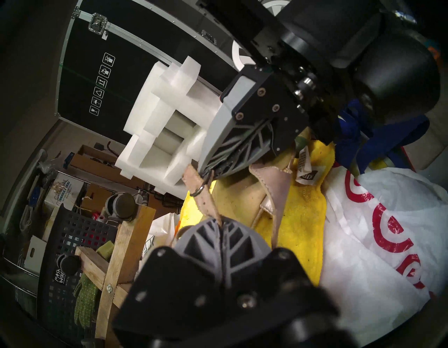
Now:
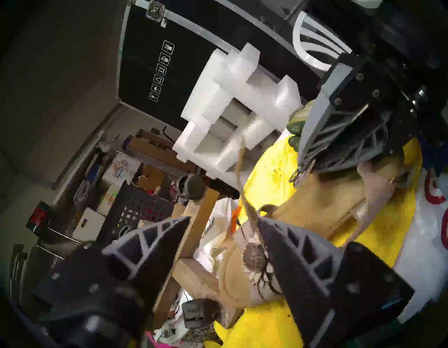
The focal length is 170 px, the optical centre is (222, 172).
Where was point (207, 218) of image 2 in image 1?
[145, 238]
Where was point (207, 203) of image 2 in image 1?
[141, 222]
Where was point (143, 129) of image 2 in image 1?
[86, 145]
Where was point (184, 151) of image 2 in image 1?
[128, 166]
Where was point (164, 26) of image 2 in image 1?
[105, 38]
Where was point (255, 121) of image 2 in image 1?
[199, 133]
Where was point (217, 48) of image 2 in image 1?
[158, 60]
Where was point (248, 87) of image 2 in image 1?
[189, 100]
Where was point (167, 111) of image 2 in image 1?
[110, 126]
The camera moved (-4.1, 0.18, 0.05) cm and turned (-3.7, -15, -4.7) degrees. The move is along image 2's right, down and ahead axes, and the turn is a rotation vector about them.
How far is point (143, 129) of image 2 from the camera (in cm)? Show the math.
In image 1: (86, 145)
Lens distortion: too large to triangulate
Depth by eye ≈ 285.1 cm
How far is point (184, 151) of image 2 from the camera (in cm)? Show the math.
In image 1: (128, 166)
Lens distortion: small
Corrected for the turn = (128, 166) rotated by (3.7, 15, 4.7) degrees = (181, 151)
Parallax in x = 181 - 184 = -3 px, too small to triangulate
Depth by eye ≈ 115.4 cm
